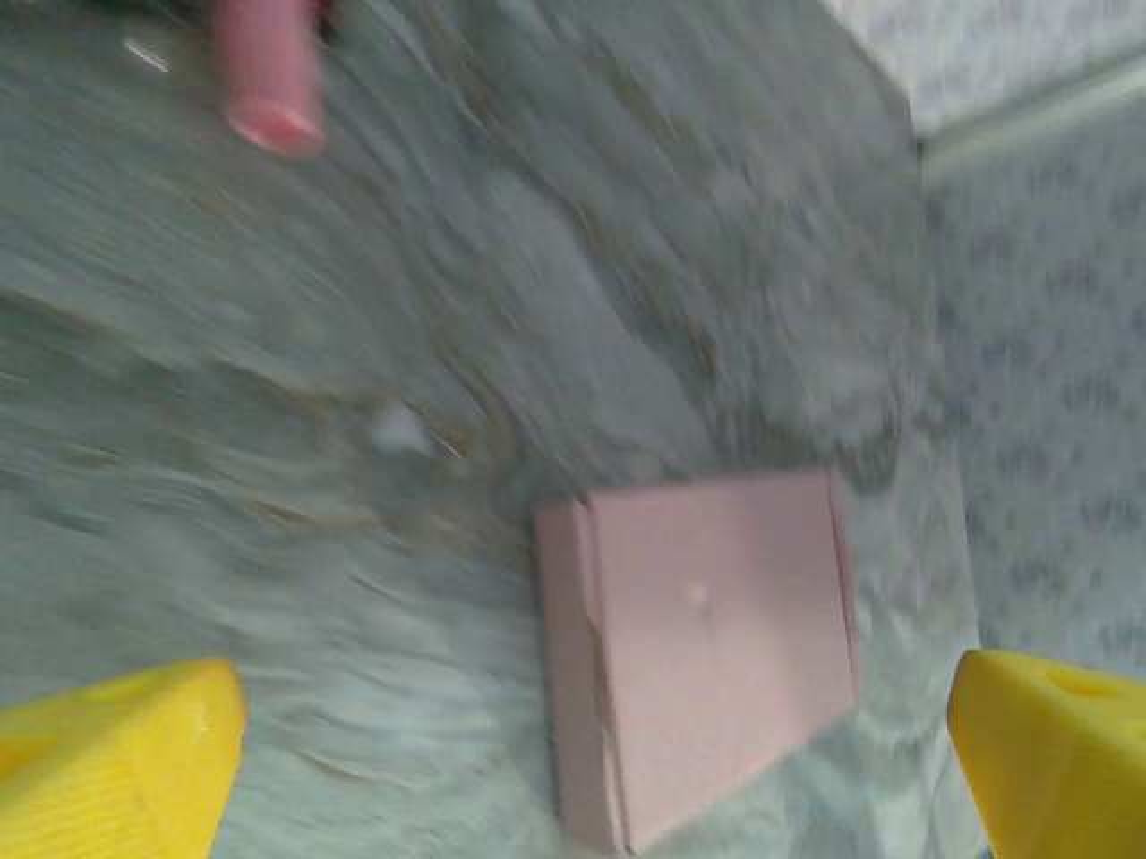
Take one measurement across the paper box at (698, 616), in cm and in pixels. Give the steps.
Physical size ~ 13.2 cm
Endpoints: (688, 488), (714, 802)
Size in pixels = sqrt((714 - 688)**2 + (802 - 488)**2) = 315 px
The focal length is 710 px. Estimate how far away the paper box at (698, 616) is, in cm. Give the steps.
Depth = focal length * physical size / size in pixels = 710 * 13.2 / 315 = 29.8 cm
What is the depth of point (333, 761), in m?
0.219
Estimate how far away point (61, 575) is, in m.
0.178
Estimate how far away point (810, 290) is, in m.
0.498
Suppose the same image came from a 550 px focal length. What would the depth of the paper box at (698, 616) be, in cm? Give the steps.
Depth = focal length * physical size / size in pixels = 550 * 13.2 / 315 = 23.0 cm
